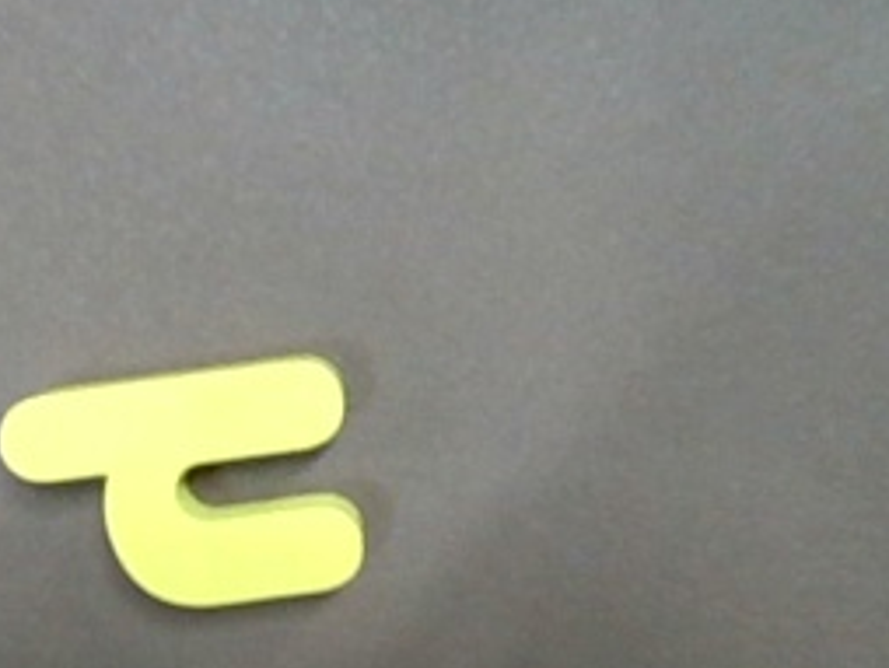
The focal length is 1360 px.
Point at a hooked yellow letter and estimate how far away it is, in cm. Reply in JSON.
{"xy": [145, 487], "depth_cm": 13.4}
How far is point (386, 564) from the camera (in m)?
0.143
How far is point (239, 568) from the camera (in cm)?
13.5
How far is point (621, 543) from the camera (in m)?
0.142
